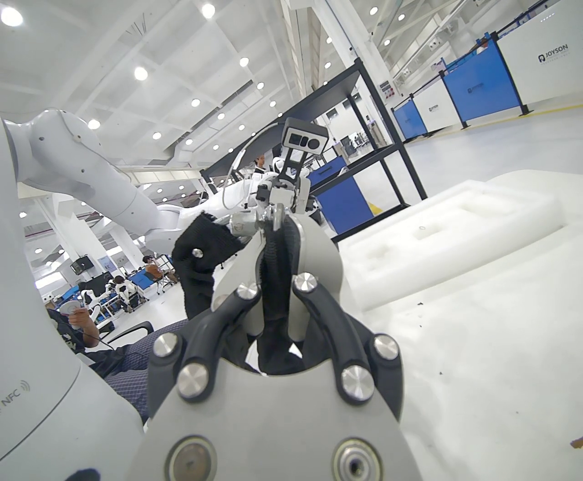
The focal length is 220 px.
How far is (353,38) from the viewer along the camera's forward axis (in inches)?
125.74

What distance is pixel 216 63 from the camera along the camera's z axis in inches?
182.49

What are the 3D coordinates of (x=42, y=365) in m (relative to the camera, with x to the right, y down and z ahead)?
(-0.269, 0.155, 0.227)

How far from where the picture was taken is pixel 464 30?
149.36 inches

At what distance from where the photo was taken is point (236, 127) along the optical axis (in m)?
6.20

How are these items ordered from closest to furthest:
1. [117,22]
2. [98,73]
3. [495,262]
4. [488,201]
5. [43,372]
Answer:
[43,372] → [495,262] → [488,201] → [117,22] → [98,73]

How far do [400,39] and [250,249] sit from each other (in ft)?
24.89

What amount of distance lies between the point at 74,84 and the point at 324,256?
18.006ft

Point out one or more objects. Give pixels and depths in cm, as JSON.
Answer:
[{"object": "blue-and-white partitions", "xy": [483, 87], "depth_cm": 266.3}]

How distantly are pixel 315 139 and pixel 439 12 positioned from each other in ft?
24.29

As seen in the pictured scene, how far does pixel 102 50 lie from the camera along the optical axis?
10.725 feet

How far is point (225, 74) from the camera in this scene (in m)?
5.04

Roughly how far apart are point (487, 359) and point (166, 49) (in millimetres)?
5495

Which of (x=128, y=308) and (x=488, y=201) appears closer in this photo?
(x=488, y=201)

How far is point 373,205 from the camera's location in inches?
90.75

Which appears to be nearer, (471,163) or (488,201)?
(488,201)

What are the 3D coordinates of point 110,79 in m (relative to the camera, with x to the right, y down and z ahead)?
(-2.988, -2.712, 3.717)

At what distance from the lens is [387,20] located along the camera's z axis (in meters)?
4.61
